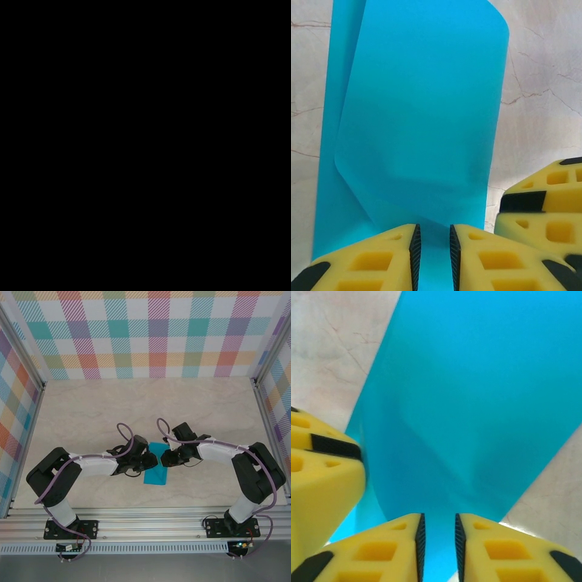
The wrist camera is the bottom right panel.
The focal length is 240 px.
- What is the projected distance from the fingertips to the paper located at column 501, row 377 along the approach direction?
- 3.1 centimeters
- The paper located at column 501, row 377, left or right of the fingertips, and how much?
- right by 2.5 centimeters
